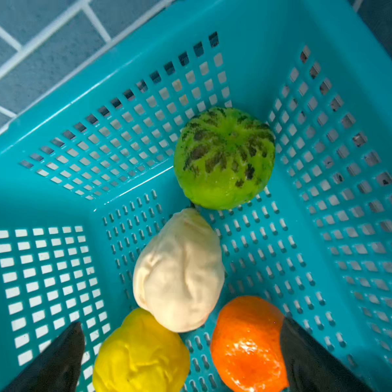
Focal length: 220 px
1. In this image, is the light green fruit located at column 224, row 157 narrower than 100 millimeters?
yes
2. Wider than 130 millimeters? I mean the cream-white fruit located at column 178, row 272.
no
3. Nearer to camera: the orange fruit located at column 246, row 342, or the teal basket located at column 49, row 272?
orange fruit
